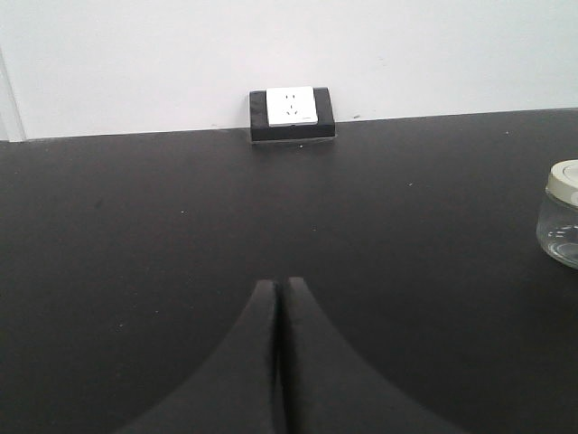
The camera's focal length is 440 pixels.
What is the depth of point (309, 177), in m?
0.615
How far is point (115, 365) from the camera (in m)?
0.323
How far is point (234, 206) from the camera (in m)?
0.547
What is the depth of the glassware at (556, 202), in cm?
39.9
